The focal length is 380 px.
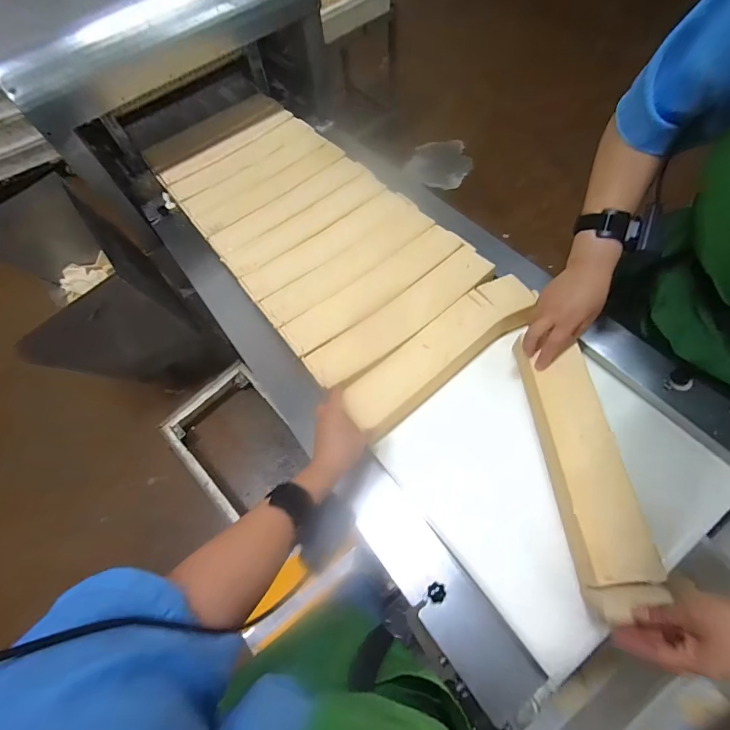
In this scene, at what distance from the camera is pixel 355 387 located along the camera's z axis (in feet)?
1.95

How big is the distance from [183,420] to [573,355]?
1.54 meters

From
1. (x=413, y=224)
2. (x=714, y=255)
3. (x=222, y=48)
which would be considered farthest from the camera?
(x=222, y=48)

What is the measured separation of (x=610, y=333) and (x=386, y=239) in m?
0.43

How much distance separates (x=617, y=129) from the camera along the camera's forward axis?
0.51 m

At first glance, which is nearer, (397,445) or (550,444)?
(550,444)

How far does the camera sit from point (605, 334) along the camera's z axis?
2.137ft

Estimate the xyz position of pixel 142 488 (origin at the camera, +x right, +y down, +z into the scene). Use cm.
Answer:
(-98.0, 54.4, 168.8)

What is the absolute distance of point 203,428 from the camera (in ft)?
5.49

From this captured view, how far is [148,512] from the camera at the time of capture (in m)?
1.69

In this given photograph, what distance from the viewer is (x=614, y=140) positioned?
51.4cm

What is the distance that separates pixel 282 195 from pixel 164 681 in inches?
35.66

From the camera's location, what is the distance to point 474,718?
457 millimetres

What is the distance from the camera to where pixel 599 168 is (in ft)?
1.74

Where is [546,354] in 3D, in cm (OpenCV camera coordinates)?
(26.3, -1.6, 55.6)

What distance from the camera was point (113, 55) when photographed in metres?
0.80

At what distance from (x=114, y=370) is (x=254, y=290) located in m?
1.17

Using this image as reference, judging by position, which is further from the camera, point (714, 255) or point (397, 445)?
point (397, 445)

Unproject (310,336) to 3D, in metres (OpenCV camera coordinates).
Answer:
(-0.094, -0.049, 0.664)

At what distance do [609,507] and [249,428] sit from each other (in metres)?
1.49

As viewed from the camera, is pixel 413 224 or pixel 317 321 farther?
pixel 413 224

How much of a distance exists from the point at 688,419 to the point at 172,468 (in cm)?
183.6

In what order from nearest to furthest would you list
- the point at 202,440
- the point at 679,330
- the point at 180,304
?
the point at 679,330 < the point at 180,304 < the point at 202,440
